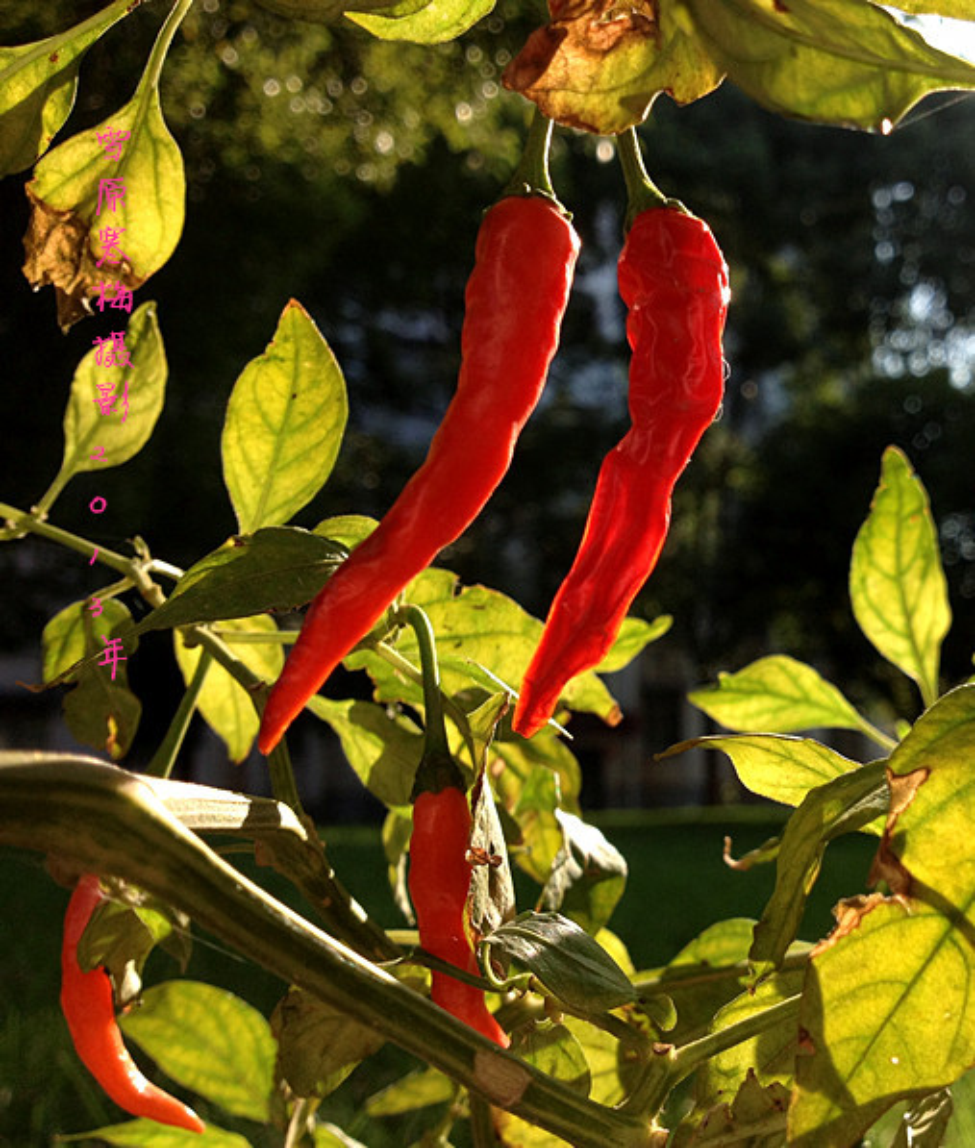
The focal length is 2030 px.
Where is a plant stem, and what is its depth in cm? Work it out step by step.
Position in the image: (179, 722)
Edges: (156, 775), (208, 650)
Apparent size = √((208 − 156)² + (775 − 650)²) = 135 px
True size ≈ 2.5 cm
Depth = focal length × true size / apparent size = 2030 × 2.5 / 135 = 37.6 cm
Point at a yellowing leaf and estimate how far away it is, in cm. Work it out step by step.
Position in the image: (91, 216)
Edges: (58, 320), (156, 85)
Apparent size = √((156 − 58)² + (320 − 85)²) = 255 px
True size ≈ 4.8 cm
Depth = focal length × true size / apparent size = 2030 × 4.8 / 255 = 38.2 cm
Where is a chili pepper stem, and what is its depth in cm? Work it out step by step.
Position in the image: (639, 179)
Edges: (624, 133), (649, 208)
Apparent size = √((649 − 624)² + (208 − 133)²) = 79 px
True size ≈ 1.3 cm
Depth = focal length × true size / apparent size = 2030 × 1.3 / 79 = 33.4 cm
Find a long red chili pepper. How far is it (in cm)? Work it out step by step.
Position in the image: (460, 441)
Edges: (264, 752), (547, 141)
Apparent size = √((547 − 264)² + (752 − 141)²) = 673 px
True size ≈ 11.1 cm
Depth = focal length × true size / apparent size = 2030 × 11.1 / 673 = 33.5 cm
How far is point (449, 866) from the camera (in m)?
0.35
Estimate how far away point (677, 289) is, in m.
0.34
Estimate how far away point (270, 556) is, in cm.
33.1
